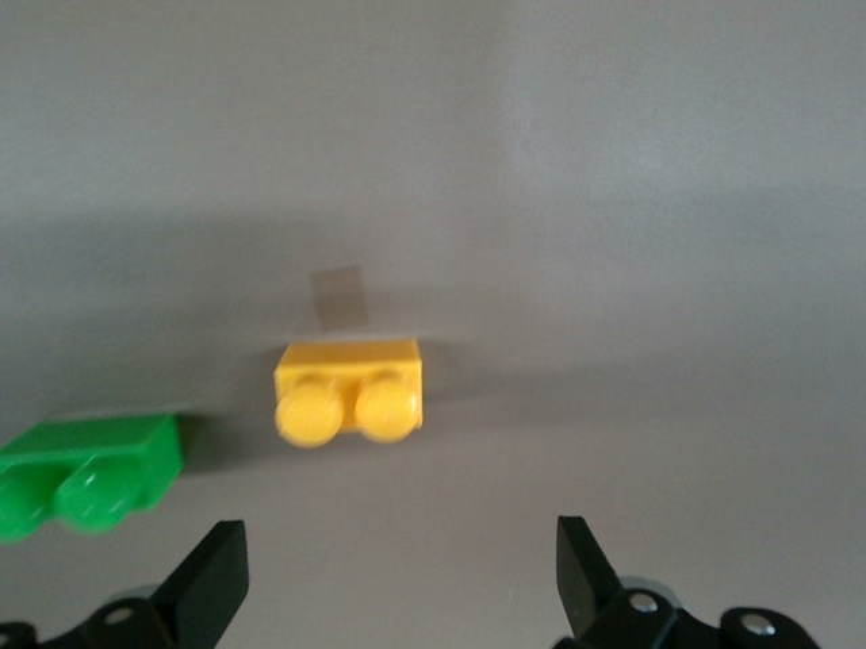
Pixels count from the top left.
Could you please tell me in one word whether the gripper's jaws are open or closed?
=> Open
How far must I push the gripper forward so the fingertips line up with the green brick at column 87, row 472? I need it in cm.
=> 6
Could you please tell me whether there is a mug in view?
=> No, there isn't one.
The green brick at column 87, row 472 is to the right of the end effector, true?
=> no
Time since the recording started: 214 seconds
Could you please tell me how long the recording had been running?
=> 214 seconds
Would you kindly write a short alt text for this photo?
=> A yellow toy brick and a green toy brick lie on a plain grey surface near two black gripper fingers.
